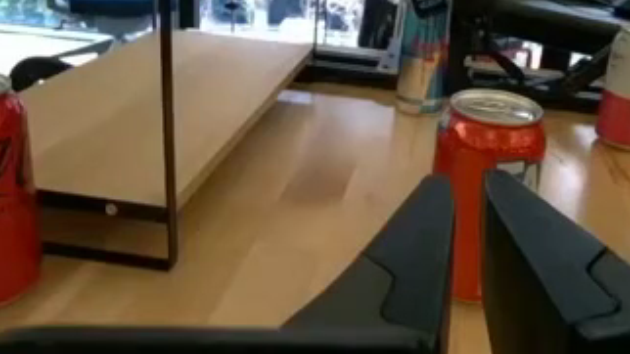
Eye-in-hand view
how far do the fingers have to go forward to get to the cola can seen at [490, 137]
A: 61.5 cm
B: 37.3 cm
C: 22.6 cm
C
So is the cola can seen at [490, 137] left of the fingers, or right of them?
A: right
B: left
A
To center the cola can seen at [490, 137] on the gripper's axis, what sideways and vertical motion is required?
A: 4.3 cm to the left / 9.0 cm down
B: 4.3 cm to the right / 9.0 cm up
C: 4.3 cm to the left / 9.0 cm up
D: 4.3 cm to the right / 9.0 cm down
D
